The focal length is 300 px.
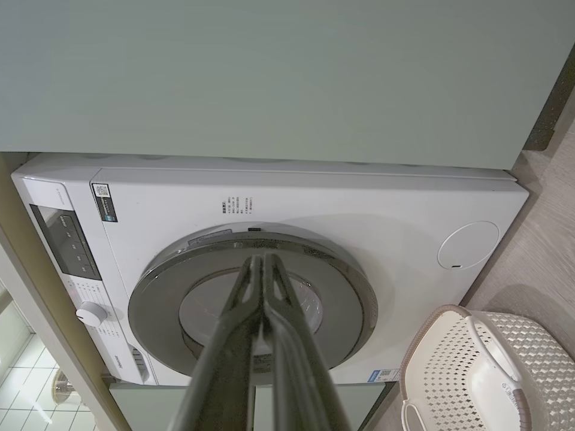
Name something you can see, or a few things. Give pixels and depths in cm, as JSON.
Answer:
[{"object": "door", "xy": [160, 299], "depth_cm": 51.7}]

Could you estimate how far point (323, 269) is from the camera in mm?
493

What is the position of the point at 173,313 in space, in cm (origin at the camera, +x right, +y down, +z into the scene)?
(-22.9, 19.8, 56.7)

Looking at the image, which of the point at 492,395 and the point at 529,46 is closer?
the point at 529,46

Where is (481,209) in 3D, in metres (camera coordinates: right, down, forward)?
(0.325, -0.010, 0.517)

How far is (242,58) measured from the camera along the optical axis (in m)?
0.34

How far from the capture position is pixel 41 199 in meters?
0.42

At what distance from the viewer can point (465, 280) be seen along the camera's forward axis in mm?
615

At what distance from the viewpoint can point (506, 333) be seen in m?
0.46

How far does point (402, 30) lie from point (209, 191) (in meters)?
0.32

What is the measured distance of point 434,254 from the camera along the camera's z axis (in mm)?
559

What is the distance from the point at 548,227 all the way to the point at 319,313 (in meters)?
0.42

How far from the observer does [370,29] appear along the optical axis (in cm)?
34.7

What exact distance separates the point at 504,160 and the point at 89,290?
756mm

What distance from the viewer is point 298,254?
461 millimetres

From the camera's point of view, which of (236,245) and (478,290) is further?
(478,290)

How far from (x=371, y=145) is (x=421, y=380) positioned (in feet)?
1.74

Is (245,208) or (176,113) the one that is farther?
(245,208)
